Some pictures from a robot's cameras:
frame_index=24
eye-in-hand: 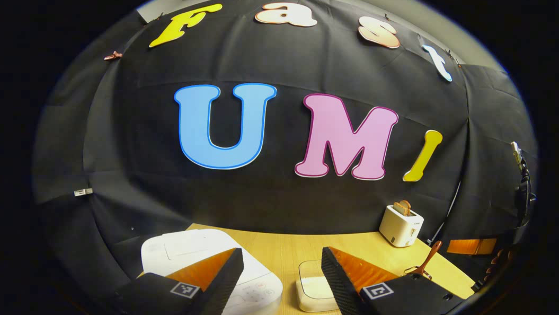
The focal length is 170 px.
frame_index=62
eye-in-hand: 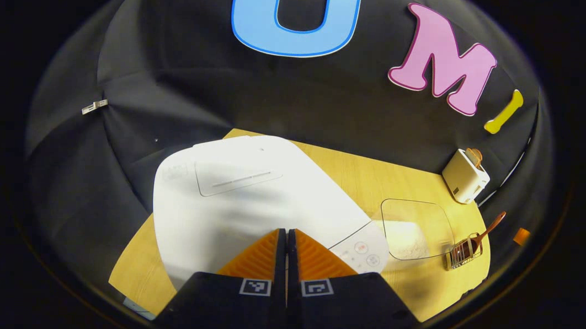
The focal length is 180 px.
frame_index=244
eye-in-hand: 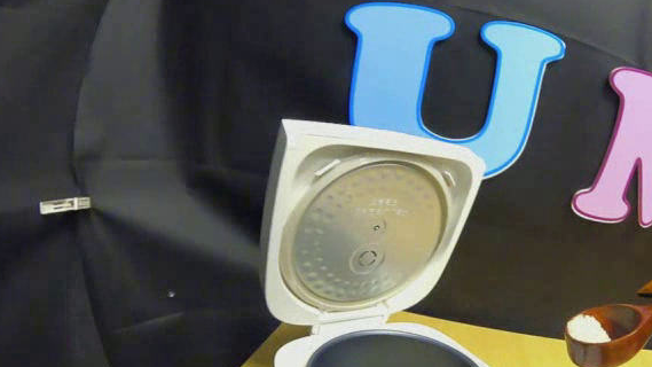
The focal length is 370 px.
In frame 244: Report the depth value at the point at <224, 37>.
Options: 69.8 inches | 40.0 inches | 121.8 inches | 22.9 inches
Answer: 22.9 inches
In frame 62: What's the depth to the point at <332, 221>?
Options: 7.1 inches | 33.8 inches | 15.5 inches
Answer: 7.1 inches
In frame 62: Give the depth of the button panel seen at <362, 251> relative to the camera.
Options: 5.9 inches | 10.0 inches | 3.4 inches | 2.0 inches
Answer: 5.9 inches
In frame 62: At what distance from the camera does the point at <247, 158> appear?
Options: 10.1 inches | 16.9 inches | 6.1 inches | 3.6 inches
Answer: 10.1 inches
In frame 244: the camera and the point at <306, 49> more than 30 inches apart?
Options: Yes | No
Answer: No
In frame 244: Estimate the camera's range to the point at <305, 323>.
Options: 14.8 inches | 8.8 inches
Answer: 14.8 inches
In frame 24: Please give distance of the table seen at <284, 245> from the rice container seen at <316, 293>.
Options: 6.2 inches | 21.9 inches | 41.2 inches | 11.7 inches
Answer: 11.7 inches
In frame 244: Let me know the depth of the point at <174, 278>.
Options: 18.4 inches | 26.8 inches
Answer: 26.8 inches
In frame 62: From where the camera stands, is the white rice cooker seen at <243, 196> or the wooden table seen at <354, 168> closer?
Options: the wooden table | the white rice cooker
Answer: the white rice cooker
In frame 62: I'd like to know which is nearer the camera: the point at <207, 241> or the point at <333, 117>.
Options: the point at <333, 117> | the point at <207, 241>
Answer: the point at <207, 241>
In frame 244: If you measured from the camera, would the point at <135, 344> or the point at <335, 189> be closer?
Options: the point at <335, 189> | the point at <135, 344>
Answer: the point at <335, 189>
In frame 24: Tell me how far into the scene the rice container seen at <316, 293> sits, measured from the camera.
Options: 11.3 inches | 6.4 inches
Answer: 11.3 inches
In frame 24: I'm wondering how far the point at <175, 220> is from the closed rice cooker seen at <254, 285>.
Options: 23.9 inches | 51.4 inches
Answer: 23.9 inches
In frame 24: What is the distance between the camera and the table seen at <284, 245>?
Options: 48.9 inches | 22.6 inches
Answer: 22.6 inches
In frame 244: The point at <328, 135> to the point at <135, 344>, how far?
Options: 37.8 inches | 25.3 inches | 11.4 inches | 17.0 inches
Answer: 25.3 inches
